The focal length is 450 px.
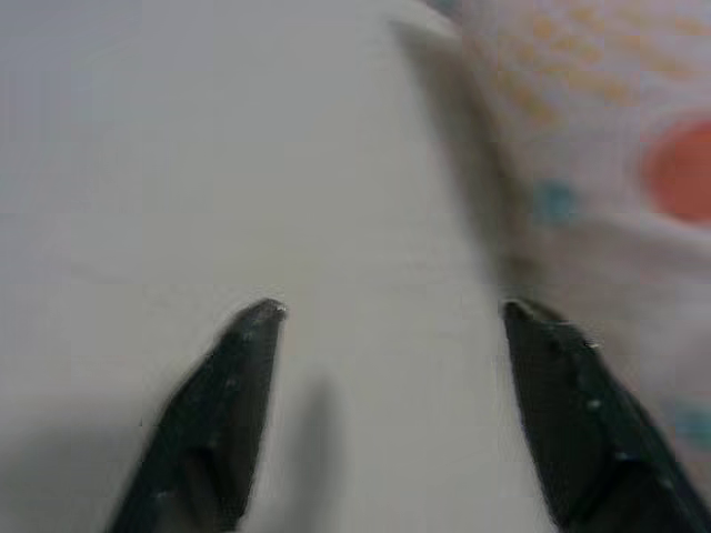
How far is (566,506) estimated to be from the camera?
76mm

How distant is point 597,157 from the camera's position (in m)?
0.206

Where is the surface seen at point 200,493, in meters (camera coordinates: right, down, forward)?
(-0.024, 0.035, 0.069)

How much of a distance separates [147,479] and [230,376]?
0.020m

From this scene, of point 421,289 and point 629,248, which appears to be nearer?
point 629,248

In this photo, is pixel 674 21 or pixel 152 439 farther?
pixel 674 21

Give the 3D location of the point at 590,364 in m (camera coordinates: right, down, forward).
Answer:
(0.041, 0.018, 0.079)

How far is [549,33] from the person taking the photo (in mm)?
249

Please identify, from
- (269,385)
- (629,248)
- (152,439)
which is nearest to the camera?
(152,439)

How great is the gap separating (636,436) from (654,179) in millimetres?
173

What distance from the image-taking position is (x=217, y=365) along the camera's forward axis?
8.0 centimetres

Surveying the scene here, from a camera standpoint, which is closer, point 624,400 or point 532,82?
point 624,400

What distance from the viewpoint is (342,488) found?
7.84 inches

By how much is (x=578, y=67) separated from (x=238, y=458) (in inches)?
9.55

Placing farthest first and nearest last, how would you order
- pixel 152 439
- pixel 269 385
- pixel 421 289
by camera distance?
pixel 421 289
pixel 269 385
pixel 152 439

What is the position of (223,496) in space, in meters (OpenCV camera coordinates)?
(-0.022, 0.039, 0.075)

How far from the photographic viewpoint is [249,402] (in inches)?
3.24

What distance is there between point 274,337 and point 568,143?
7.12 inches

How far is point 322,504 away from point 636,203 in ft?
0.619

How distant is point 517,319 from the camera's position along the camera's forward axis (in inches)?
3.95

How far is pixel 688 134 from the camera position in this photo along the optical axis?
205 mm

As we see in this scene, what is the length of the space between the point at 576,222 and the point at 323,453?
0.160 meters

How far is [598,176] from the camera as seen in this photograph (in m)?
0.208
